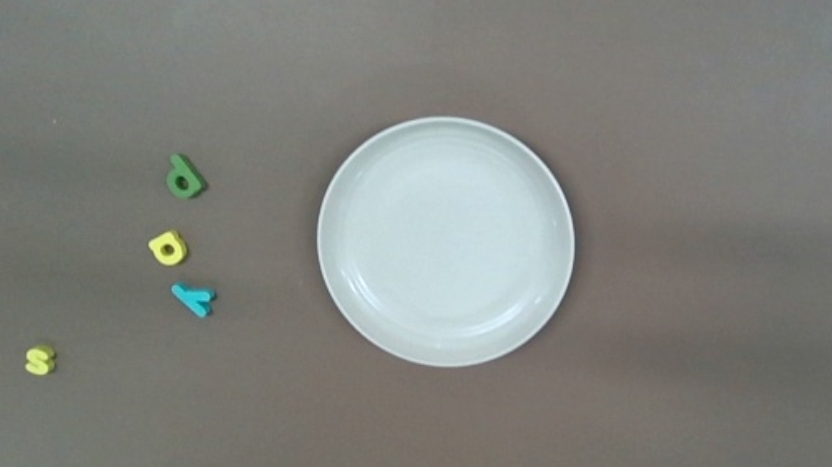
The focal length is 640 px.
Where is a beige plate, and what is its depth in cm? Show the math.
Location: (446, 241)
Endpoints: (317, 242), (575, 242)
Size in the image = 575 - 317 = 258 px
True size: about 20.0 cm
Depth = focal length * true size / size in the image = 640 * 20.0 / 258 = 49.6 cm
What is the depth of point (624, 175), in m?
0.497
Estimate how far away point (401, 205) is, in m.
0.505
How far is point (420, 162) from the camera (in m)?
0.493
